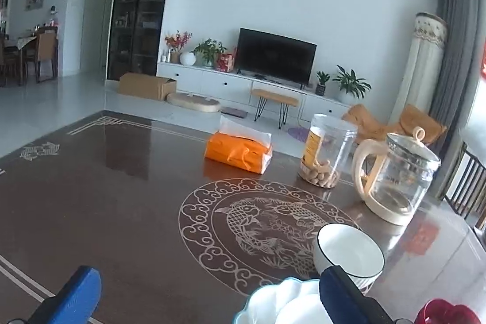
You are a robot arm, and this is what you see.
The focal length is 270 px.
Question: Judging by the image, how wide do you think the orange tissue pack at (x=238, y=145) is? In centimetres, please. Just the number.
Answer: 9.6

Question: how long the orange tissue pack at (x=238, y=145) in real life
In centimetres, please. Just the number.
Answer: 14.6

Question: What is the distance between the orange tissue pack at (x=238, y=145) and the kettle at (x=393, y=191), measured point to point? In centimetres, please. Just the number.
Answer: 38.9

Question: What's the z-distance of the kettle at (x=393, y=191) from the camera? In centimetres, please. Just the number.
Answer: 53.4

